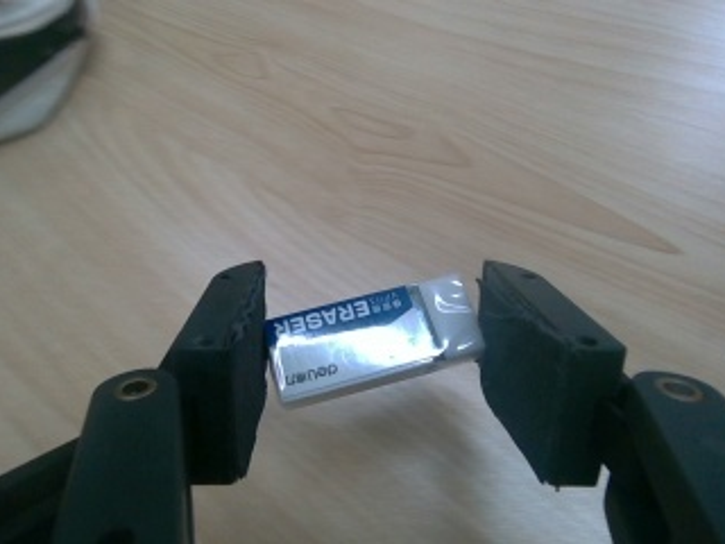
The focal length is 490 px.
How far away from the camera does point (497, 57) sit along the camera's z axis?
212 mm

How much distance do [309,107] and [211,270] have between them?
8.3cm

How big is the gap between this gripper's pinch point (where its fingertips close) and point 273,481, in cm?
6.0

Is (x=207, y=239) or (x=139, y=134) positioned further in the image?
(x=139, y=134)

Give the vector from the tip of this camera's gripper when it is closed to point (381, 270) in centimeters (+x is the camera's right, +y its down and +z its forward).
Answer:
(0.5, -0.9, 5.1)

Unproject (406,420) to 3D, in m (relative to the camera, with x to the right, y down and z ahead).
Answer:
(0.012, 0.042, 0.140)

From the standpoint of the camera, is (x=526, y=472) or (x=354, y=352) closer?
(x=354, y=352)

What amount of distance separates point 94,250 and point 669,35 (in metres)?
0.246

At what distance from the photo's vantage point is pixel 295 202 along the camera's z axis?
181mm

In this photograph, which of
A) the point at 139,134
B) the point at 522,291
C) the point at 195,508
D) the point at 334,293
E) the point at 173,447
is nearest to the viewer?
the point at 173,447

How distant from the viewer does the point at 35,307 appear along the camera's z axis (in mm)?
167

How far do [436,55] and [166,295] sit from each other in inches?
5.95

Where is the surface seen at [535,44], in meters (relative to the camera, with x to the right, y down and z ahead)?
(0.073, -0.097, 0.215)

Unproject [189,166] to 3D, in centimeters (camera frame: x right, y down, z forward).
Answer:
(-7.0, -4.3, 19.4)

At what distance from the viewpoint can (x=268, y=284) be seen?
6.47 inches

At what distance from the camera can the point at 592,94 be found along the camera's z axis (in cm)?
19.7

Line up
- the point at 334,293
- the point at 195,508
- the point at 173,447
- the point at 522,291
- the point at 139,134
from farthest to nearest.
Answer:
the point at 139,134 > the point at 334,293 > the point at 195,508 > the point at 522,291 > the point at 173,447

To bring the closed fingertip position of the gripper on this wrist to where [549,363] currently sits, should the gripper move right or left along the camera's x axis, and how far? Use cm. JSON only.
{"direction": "right", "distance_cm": 2.7}

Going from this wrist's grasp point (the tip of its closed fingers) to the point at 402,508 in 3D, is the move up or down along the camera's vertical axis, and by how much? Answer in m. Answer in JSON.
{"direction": "down", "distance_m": 0.053}

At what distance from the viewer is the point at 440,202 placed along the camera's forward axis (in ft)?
0.578

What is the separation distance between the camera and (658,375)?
7.2cm

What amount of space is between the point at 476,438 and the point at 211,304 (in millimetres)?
88

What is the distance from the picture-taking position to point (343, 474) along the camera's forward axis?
0.134m

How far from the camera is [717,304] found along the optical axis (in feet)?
0.495

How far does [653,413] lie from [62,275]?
0.600ft

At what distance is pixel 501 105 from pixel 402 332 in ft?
0.460

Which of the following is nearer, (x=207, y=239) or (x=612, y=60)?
(x=207, y=239)
